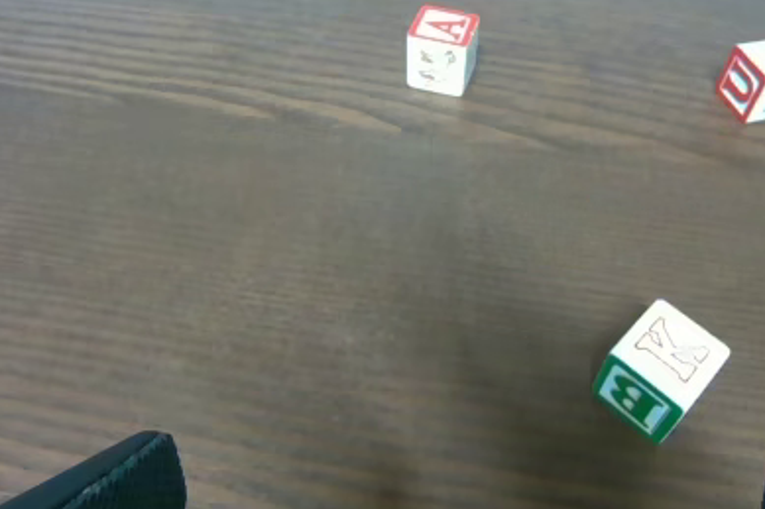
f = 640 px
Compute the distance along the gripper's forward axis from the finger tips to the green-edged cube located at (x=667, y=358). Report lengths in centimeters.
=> approximately 9.8 centimeters
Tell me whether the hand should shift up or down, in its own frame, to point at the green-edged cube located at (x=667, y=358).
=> down
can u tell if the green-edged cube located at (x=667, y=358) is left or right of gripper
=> right
